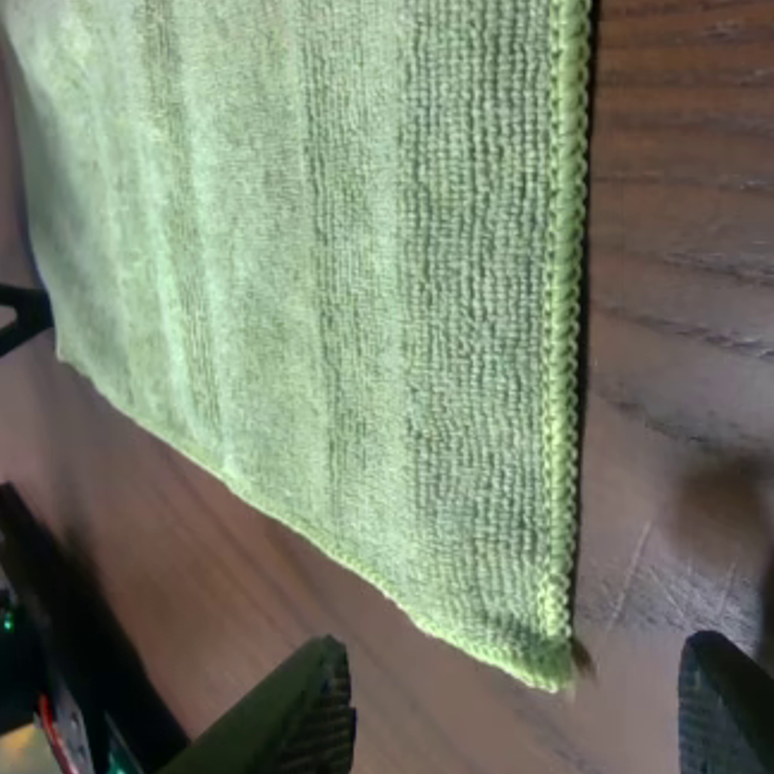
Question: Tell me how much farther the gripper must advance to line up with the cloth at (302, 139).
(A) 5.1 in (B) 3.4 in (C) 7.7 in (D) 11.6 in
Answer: (B)

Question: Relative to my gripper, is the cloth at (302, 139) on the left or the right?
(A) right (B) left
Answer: (B)

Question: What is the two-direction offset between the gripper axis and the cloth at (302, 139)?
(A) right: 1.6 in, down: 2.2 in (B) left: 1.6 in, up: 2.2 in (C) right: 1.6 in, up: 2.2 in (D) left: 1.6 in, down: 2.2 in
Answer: (B)

